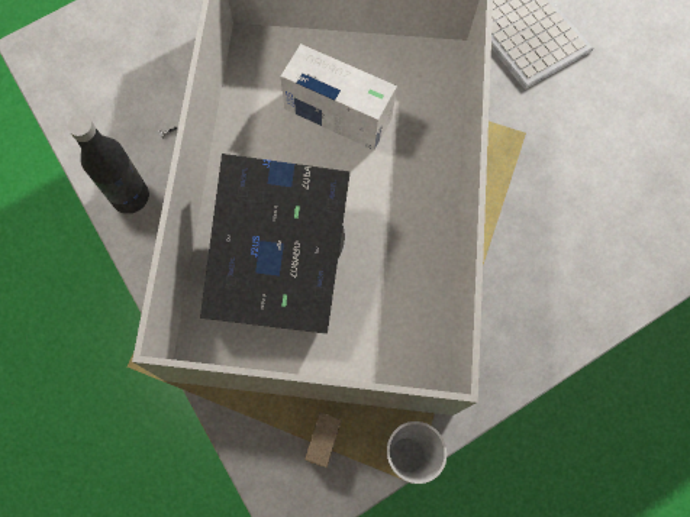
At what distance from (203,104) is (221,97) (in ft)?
0.365

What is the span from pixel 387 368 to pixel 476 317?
19.4 cm

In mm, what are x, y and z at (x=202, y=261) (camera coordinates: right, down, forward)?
(-211, 4, 1038)

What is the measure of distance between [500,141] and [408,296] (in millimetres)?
288

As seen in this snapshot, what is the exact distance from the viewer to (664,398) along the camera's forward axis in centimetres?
163.4

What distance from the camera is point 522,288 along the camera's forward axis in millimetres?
1039

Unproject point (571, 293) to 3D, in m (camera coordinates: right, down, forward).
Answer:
(0.320, 0.048, 1.038)

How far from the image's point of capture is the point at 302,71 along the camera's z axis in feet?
3.352

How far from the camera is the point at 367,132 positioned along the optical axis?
1050 mm

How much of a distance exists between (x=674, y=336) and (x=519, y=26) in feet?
2.920

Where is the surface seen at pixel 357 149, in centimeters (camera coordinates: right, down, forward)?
(1.8, -16.8, 109.5)

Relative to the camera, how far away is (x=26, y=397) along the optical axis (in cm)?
160.4

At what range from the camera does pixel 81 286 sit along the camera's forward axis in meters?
1.683

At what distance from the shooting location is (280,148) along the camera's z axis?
3.588ft

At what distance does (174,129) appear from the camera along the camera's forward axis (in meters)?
1.096

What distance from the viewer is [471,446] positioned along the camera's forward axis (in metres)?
1.595

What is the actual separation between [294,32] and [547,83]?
0.412m
